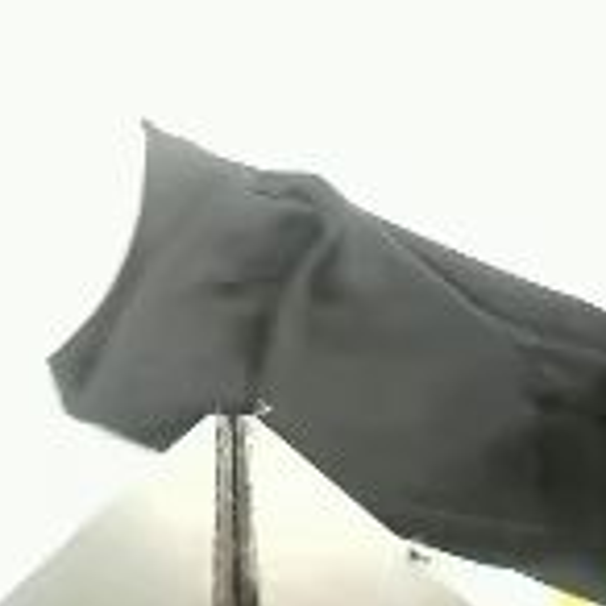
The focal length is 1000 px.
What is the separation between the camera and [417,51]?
1.812 ft

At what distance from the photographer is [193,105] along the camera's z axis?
0.49 metres

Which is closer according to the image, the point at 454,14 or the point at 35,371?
the point at 35,371

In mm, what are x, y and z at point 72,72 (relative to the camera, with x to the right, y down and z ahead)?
(-109, -109, 465)

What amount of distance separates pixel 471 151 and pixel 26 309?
10.56 inches

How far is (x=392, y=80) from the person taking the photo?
54.5 cm

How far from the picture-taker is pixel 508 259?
1.861ft

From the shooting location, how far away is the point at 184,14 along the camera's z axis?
0.49 m

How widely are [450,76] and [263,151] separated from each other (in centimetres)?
12.7

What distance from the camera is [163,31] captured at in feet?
1.60

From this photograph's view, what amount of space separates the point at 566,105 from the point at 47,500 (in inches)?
14.59

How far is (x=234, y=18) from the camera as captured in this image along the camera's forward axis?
507 millimetres

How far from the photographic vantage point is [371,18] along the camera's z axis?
1.772ft

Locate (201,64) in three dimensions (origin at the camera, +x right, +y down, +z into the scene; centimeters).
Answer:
(-5.1, -12.0, 49.9)

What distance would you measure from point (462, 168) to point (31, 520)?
29.9 centimetres

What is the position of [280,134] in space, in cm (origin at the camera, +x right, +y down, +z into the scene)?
(-1.2, -8.6, 51.2)

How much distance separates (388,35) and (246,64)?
0.09 m

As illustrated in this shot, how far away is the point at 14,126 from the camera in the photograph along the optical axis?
450 millimetres

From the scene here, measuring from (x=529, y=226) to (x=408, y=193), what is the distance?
3.08 inches

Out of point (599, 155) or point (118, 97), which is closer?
point (118, 97)
